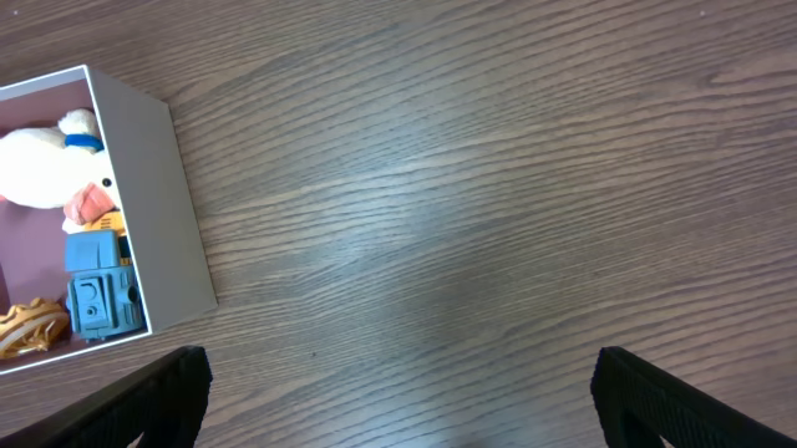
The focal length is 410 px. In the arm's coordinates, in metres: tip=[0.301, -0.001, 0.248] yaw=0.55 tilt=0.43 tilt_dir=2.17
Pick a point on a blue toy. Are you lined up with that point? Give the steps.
Blue toy: pixel (103, 304)
Spot straight below the gripper: (403, 263)
Error right in the image ≈ -0.218 m
Error up in the image ≈ -0.026 m
Image right, in the arm's axes = (cos(yaw), sin(yaw)) = (cos(0.55), sin(0.55)) = (0.853, 0.523)
Image up, in the arm's axes = (-sin(yaw), cos(yaw)) = (-0.523, 0.853)
Move = error right · image right + error up · image up = -0.218 · (0.853, 0.523) + (-0.026) · (-0.523, 0.853) = (-0.172, -0.136) m
Target = tip + move = (0.301, -0.001) + (-0.172, -0.136) = (0.129, -0.137) m
Distance to move = √((-0.172)² + (-0.136)²) = 0.219 m
Lined up (within 0.02 m)? 0.219 ≥ 0.02, so no
